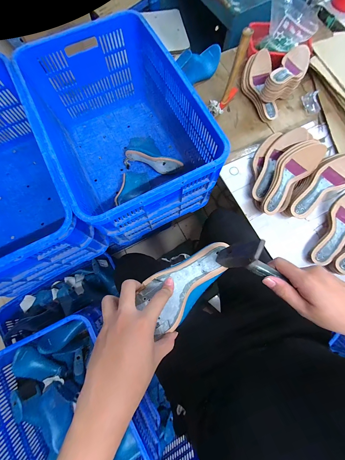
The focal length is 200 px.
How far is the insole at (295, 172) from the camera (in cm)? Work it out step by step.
Edges: (320, 142), (262, 211)
Actual size ≈ 25.5 cm
Size in pixels = √((320 - 262)² + (211 - 142)²) = 90 px
Distance = focal length × actual size / size in pixels = 200 × 25.5 / 90 = 56.7 cm
